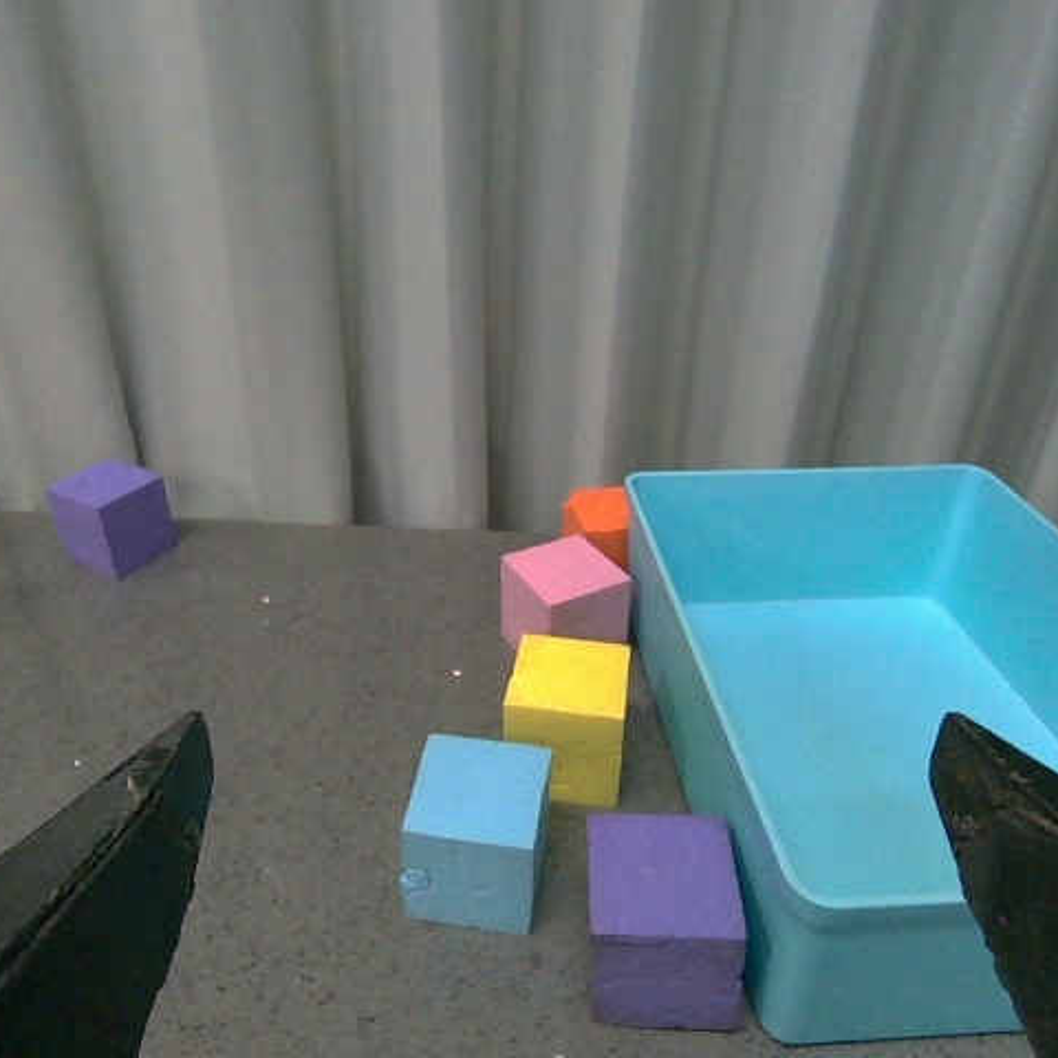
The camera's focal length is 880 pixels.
Please compute the straight-line distance between the yellow cube at <565, 695> and the blue block at <472, 827>.
(1) 9.3 centimetres
(2) 4.5 centimetres
=> (1)
what length is the yellow cube at <565, 695>
(1) 14.2 centimetres
(2) 8.3 centimetres
=> (2)
What does the yellow cube at <565, 695> measure across?
(1) 9.6 centimetres
(2) 5.8 centimetres
=> (2)
Ignore everything else; how wide is the purple cube at <111, 508>?
(1) 25.0 centimetres
(2) 14.3 centimetres
(3) 8.2 centimetres
(4) 4.7 centimetres
=> (3)
The blue block at <472, 827> — how wide is it in reality?
(1) 0.8 centimetres
(2) 6.1 centimetres
(3) 1.6 centimetres
(4) 3.1 centimetres
=> (2)
